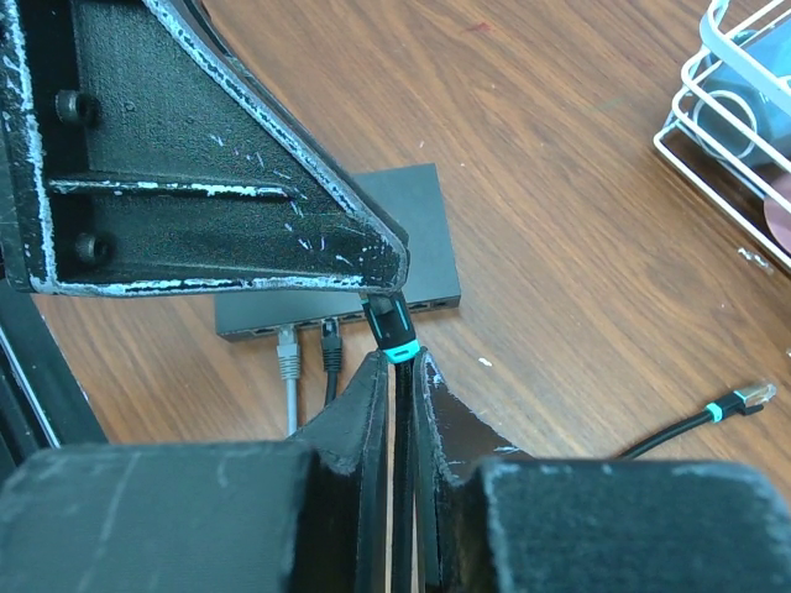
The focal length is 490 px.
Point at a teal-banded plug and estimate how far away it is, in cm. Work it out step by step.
Location: (386, 311)
Edge pixels: (372, 332), (410, 319)
Apparent size = sqrt((410 - 372)^2 + (332 - 319)^2) = 40 px
Physical size ≈ 1.1 cm
Depth = focal length * physical size / apparent size = 490 * 1.1 / 40 = 13.5 cm
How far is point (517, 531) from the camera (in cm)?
3.1
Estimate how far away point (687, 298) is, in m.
0.330
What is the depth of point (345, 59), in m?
0.399
